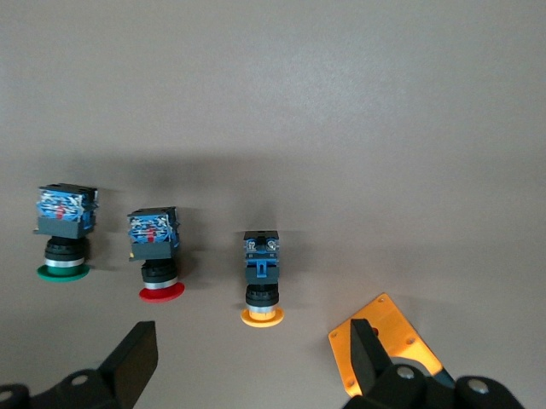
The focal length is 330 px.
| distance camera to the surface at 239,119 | 11.0 inches |
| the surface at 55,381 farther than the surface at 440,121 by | 1.9 inches |
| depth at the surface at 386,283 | 12.7 inches |
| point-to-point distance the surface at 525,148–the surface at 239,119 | 10.1 inches |
